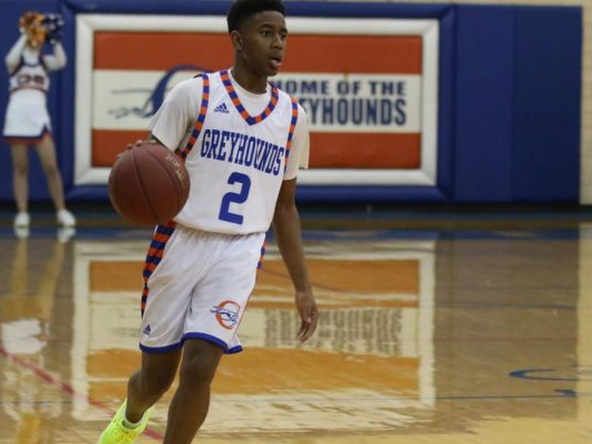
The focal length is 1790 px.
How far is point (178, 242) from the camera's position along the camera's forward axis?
6.32 metres

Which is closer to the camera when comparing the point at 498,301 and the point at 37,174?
the point at 498,301

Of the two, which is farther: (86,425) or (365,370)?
(365,370)

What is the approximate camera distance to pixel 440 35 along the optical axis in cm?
2271

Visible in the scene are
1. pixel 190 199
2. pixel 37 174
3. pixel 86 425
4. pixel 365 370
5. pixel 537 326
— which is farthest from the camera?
pixel 37 174

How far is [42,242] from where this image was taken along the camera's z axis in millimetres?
17801

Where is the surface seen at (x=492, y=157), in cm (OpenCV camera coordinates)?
(250, -82, 2282)

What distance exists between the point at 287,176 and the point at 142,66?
1556 centimetres

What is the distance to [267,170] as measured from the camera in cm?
648

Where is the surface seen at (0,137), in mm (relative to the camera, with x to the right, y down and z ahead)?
(-3562, -1015, 21692)

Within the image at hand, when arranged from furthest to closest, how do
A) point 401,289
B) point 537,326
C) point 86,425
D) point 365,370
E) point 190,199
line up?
point 401,289 → point 537,326 → point 365,370 → point 86,425 → point 190,199

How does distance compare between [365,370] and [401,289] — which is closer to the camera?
[365,370]

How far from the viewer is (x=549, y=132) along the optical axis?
2297 centimetres

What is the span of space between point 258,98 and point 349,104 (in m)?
16.0

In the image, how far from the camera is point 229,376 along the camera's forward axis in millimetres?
9598

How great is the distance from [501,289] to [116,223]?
7.62 metres

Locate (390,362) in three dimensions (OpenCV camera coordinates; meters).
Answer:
(0.54, 0.80, 10.18)

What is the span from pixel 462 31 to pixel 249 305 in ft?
35.2

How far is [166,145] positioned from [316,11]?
53.1 feet

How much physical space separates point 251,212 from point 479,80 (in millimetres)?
16703

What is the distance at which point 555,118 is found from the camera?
2301 cm

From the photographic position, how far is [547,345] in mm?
10963

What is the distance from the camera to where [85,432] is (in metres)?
7.86
